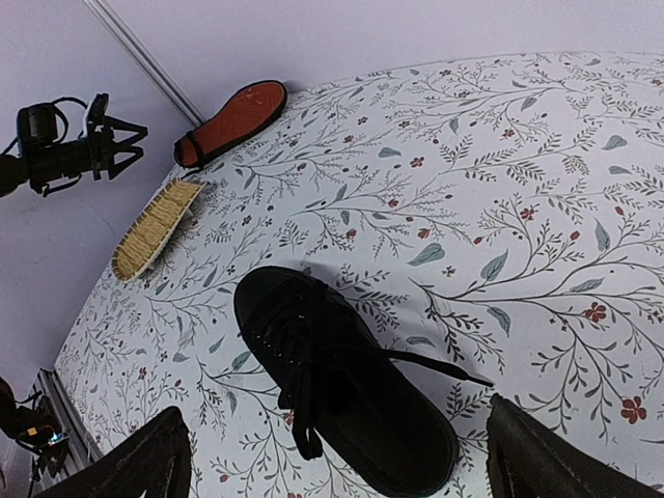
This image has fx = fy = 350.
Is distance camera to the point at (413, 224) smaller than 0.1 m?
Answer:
No.
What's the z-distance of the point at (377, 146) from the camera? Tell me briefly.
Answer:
0.425 m from the camera.
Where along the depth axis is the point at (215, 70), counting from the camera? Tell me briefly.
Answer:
Around 0.688 m.
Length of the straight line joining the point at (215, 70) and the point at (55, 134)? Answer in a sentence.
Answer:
I get 0.385 m.
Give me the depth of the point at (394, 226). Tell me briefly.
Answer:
Estimated at 0.337 m.
